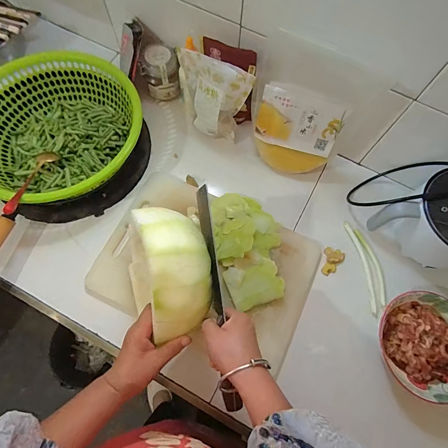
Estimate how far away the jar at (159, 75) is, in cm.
68.8
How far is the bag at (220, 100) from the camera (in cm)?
61.3
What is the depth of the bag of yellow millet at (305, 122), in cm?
59.8
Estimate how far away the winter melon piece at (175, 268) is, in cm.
39.4
